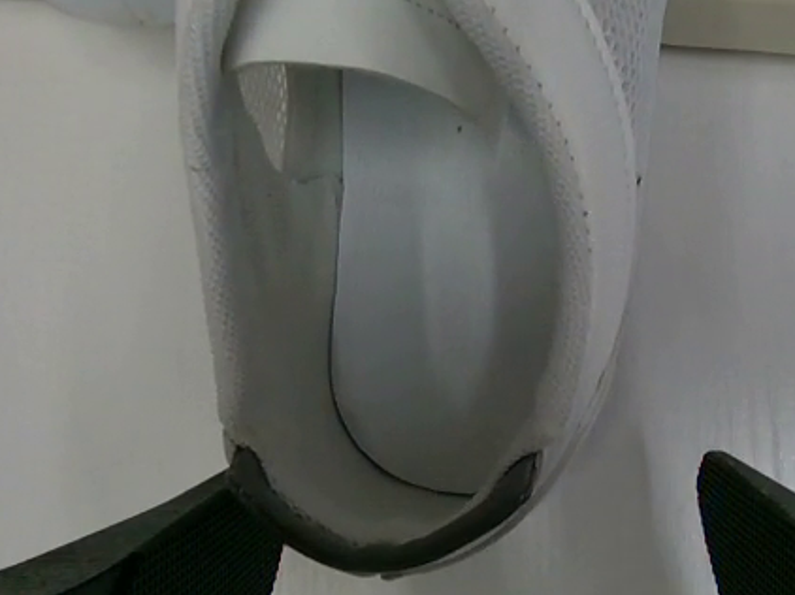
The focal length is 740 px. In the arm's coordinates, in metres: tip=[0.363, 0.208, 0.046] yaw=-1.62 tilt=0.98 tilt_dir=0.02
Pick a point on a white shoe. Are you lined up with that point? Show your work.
White shoe: pixel (439, 313)
Where the gripper would land if lowered straight down: (490, 472)
Offset right in the image ≈ -0.018 m
Offset up in the image ≈ 0.039 m
Image right, in the arm's axes = (cos(yaw), sin(yaw)) = (cos(-1.62), sin(-1.62)) = (-0.049, -0.999)
Image up, in the arm's axes = (-sin(yaw), cos(yaw)) = (0.999, -0.049)
Move = offset right × image right + offset up × image up = -0.018 × (-0.049, -0.999) + 0.039 × (0.999, -0.049) = (0.040, 0.016) m
Goal = tip + move = (0.363, 0.208) + (0.040, 0.016) = (0.403, 0.224) m
Length of the move = √(0.040² + 0.016²) = 0.043 m
Lined up (within 0.02 m)? 0.043 ≥ 0.02, so no
